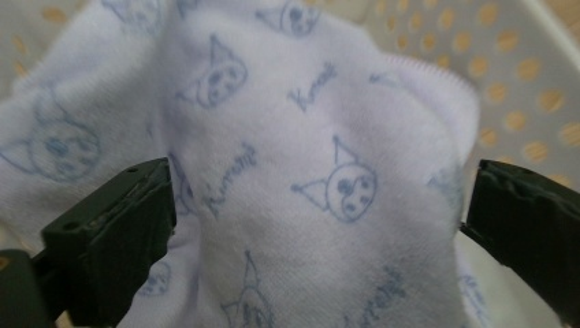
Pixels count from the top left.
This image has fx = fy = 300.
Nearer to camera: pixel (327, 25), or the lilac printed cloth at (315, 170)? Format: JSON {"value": "lilac printed cloth at (315, 170)"}
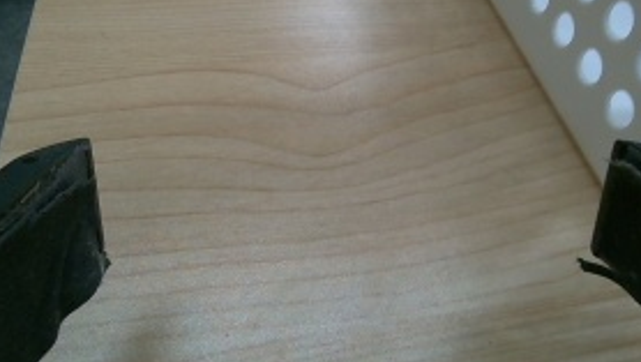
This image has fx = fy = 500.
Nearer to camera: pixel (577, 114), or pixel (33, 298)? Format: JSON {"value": "pixel (33, 298)"}
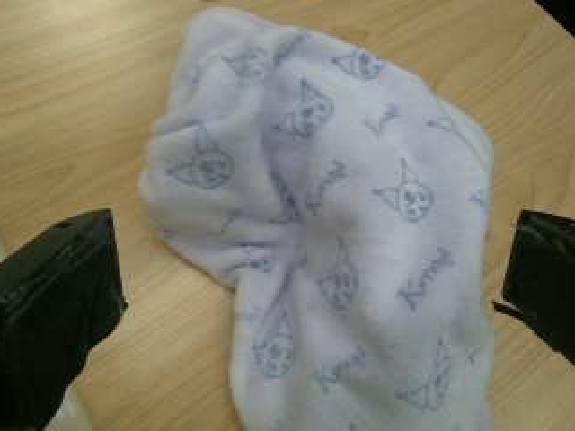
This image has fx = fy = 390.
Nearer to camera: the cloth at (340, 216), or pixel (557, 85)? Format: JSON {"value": "cloth at (340, 216)"}
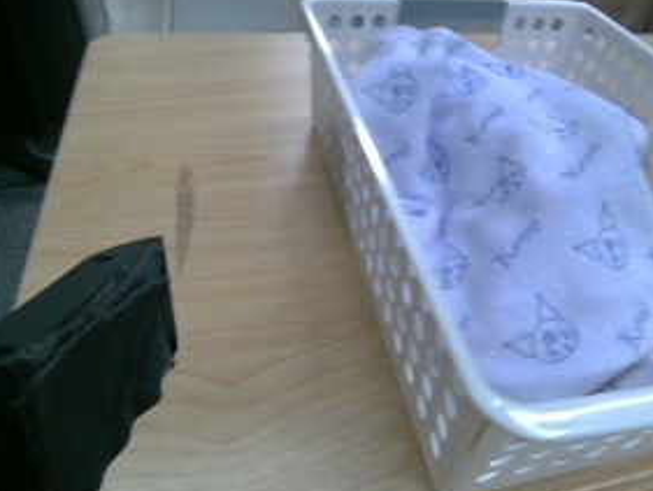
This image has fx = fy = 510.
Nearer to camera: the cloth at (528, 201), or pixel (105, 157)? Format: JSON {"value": "cloth at (528, 201)"}
